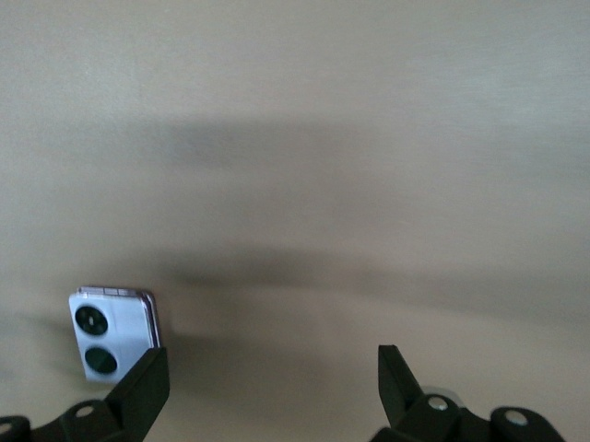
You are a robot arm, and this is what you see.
- Quick one: lateral offset from the jaws to the phone? A rough figure will do.
- Maybe 135 mm left.
- I need the approach-axis distance from the fingertips to the phone. A rough figure will do.
- I'd say 121 mm.
